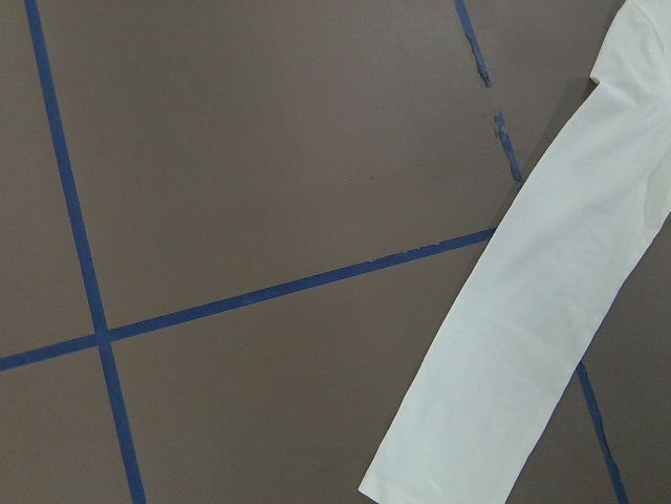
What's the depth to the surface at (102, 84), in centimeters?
approx. 42.7cm
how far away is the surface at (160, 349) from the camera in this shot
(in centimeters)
approx. 40.1cm
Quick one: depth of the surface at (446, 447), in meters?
approx. 0.425m
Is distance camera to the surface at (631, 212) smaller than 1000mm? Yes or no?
yes
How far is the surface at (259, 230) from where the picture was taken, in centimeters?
approx. 43.0cm
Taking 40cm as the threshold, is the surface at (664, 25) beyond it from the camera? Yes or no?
yes
